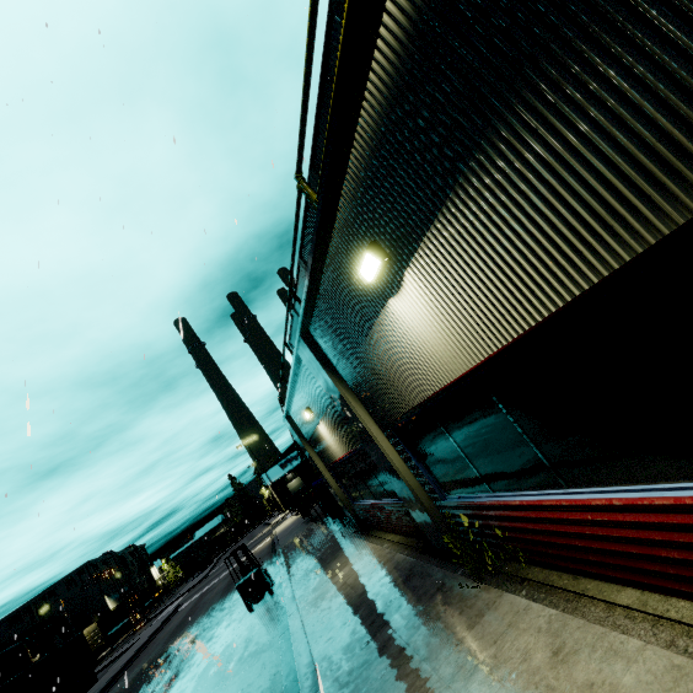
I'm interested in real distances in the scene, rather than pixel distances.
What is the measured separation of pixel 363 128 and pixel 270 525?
71456 mm

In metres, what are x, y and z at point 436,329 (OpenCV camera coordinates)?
(0.99, -0.19, 4.25)

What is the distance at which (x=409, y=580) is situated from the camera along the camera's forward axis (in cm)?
723

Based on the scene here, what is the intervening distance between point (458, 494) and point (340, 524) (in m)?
14.4

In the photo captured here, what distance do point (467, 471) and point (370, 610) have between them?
12.0ft

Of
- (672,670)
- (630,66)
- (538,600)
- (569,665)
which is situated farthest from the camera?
(538,600)

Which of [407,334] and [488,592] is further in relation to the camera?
[488,592]

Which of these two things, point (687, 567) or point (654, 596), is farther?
point (654, 596)

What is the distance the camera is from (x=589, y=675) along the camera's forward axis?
3.16m

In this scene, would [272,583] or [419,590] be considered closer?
[419,590]

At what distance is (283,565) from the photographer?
1835 centimetres

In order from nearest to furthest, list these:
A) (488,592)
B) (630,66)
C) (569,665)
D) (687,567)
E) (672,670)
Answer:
(630,66)
(672,670)
(687,567)
(569,665)
(488,592)

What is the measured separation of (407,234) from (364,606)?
7.17m

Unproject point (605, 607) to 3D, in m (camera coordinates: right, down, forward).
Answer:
(2.56, 2.57, 3.85)

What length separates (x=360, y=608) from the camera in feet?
25.0

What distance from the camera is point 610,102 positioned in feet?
6.40

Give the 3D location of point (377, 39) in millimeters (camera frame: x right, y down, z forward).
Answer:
(241, -2315, 2928)

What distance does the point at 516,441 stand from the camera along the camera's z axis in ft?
14.2

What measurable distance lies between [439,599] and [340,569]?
597 cm

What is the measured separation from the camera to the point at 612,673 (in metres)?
3.03

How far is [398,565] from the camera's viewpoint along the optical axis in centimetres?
829

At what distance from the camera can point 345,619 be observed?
763 cm

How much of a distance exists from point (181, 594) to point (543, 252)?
70.9m
